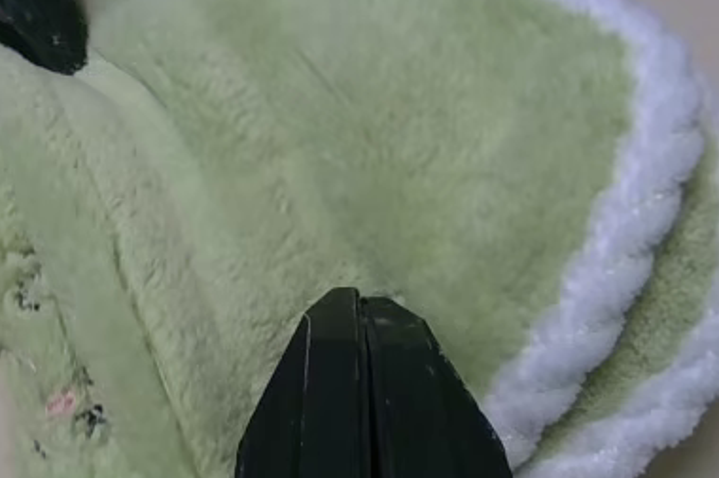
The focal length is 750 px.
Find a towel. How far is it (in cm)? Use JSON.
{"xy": [345, 84], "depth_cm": 15.4}
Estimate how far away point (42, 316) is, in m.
0.12
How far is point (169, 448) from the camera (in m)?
0.11
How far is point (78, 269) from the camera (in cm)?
12.4
